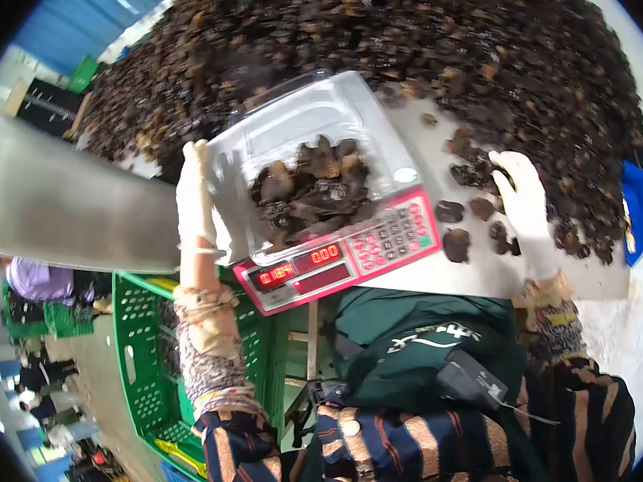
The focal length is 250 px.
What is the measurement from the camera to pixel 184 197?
9.82 inches

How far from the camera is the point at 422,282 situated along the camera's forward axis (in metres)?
0.378

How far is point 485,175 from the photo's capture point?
1.054 feet

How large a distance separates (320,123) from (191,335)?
1.013 feet

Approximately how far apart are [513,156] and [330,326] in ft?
1.475

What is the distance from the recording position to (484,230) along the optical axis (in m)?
0.344

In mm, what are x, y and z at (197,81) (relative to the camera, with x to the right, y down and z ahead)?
(-239, -307, 356)

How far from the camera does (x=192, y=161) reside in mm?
238

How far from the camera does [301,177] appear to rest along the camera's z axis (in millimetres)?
289

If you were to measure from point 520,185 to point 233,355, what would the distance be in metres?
0.429

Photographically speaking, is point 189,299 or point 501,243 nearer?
point 189,299

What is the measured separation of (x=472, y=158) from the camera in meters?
0.349

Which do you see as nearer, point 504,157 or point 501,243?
point 504,157

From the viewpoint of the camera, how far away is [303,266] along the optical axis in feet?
1.167

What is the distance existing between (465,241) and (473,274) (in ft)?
0.218

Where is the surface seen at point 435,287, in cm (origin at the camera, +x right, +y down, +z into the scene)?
(18.9, 7.8, 37.5)

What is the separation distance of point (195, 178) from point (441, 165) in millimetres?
375

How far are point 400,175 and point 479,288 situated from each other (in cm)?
24.4

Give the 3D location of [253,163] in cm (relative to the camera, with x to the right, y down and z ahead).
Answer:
(-9.8, -11.2, 33.4)

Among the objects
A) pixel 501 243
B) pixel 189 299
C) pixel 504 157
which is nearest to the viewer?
pixel 189 299

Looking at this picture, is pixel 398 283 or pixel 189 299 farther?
pixel 398 283

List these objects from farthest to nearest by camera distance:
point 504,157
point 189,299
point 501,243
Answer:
point 501,243 → point 504,157 → point 189,299

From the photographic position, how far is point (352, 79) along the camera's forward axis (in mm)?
317
